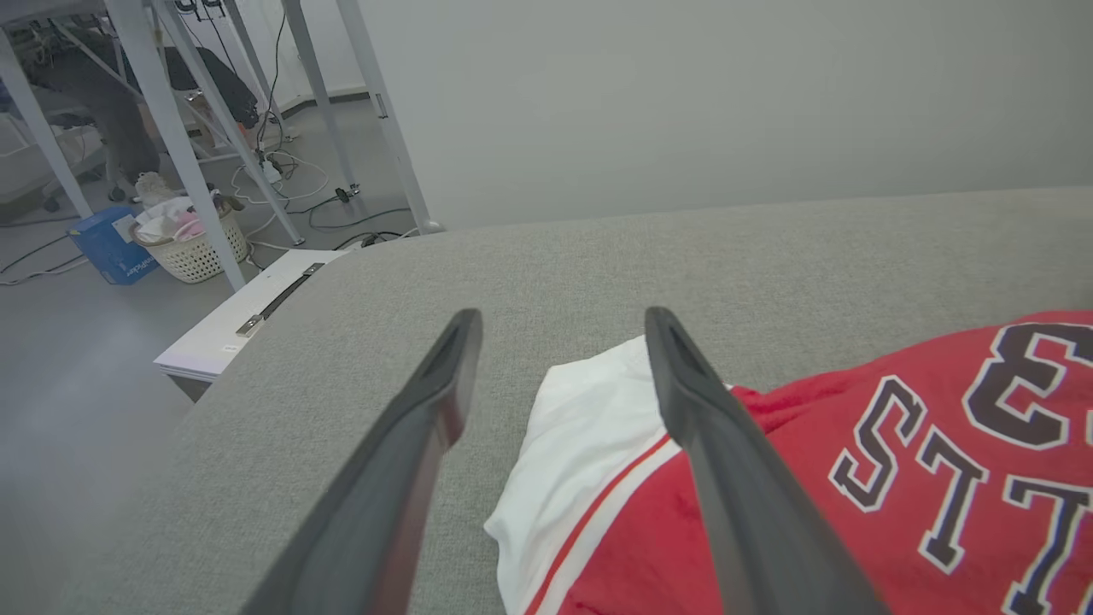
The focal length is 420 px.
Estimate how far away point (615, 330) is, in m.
0.29
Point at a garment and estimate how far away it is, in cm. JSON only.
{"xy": [932, 441], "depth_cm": 18.4}
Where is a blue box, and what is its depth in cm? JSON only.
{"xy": [119, 257], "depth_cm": 118.9}
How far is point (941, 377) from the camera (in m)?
0.20
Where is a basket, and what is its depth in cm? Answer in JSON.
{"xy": [188, 259], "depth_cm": 111.9}
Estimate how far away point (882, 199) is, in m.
0.40
